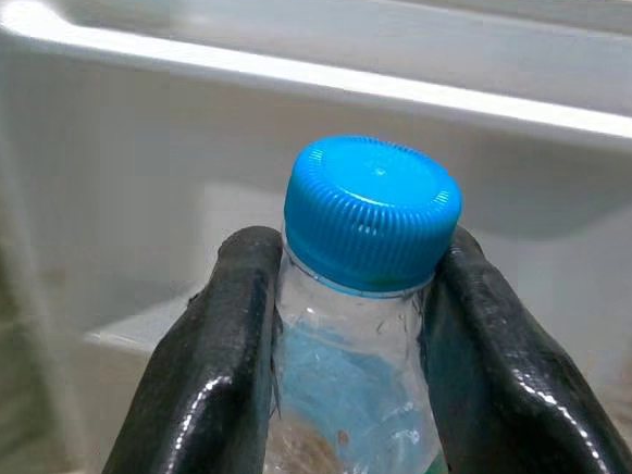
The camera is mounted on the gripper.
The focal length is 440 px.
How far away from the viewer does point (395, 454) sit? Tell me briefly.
Point (395, 454) lies at roughly 0.103 m from the camera.
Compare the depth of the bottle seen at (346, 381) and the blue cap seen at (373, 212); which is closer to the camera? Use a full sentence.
Checking the bottle seen at (346, 381) against the blue cap seen at (373, 212), the one with less depth is the blue cap.
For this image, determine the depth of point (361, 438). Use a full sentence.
From where the picture was taken, point (361, 438) is about 0.102 m away.
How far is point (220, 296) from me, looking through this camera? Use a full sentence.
Relative to the camera, point (220, 296) sits at a depth of 0.068 m.
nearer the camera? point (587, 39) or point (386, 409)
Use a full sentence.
Of point (587, 39) and point (386, 409), the one in front from the camera's view is point (386, 409).
